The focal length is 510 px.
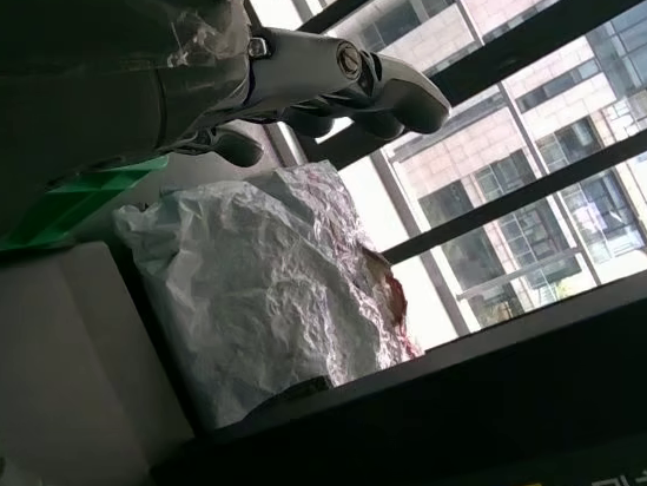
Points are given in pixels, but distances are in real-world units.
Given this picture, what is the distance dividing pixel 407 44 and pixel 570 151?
3.281 ft

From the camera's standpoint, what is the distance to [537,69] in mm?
2478

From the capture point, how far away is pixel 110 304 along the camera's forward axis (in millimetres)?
331

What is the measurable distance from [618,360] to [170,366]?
0.281 meters

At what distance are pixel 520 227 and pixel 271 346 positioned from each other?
8.200ft

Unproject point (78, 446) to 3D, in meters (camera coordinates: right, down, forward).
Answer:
(-0.132, 0.109, 0.267)

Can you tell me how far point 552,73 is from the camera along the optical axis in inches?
96.73

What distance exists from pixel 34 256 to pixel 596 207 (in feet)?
8.713

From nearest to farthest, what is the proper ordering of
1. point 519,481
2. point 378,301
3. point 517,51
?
point 519,481 < point 378,301 < point 517,51

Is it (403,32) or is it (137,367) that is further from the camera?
(403,32)

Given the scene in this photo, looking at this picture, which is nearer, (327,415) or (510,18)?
(327,415)

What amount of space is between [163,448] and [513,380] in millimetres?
220

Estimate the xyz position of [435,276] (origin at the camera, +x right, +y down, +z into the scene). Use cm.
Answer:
(63.1, 19.2, 286.2)

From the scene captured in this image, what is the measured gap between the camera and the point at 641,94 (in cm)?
232.1

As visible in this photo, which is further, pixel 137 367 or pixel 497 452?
pixel 137 367

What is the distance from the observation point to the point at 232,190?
45.3 centimetres

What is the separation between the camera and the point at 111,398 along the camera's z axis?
29.9 cm

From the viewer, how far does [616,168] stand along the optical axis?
7.921 ft

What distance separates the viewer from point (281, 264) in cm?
43.3

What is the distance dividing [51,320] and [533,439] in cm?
26.0

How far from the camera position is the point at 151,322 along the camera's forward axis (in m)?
0.368

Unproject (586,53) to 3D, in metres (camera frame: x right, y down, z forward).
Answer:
(1.235, -0.889, 2.384)

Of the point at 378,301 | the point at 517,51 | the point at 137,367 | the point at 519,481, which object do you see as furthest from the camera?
the point at 517,51
